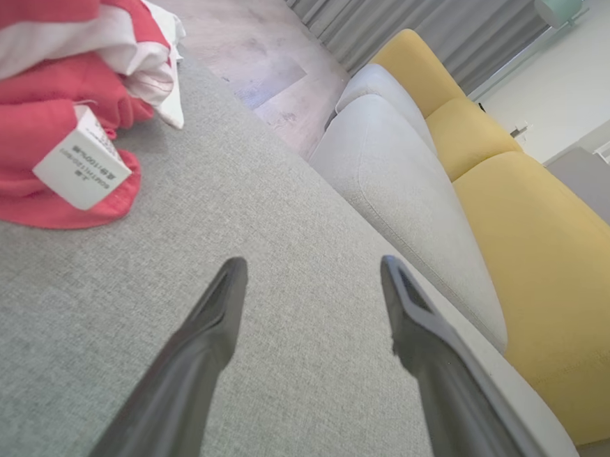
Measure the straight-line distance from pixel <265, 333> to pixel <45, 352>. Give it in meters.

0.107 meters

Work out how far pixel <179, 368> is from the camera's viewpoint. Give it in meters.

0.067 meters

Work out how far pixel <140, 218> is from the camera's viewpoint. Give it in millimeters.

188 millimeters

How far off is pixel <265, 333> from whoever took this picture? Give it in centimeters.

20.1 centimeters

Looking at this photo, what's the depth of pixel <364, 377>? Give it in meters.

0.237 meters

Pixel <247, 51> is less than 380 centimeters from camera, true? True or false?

true

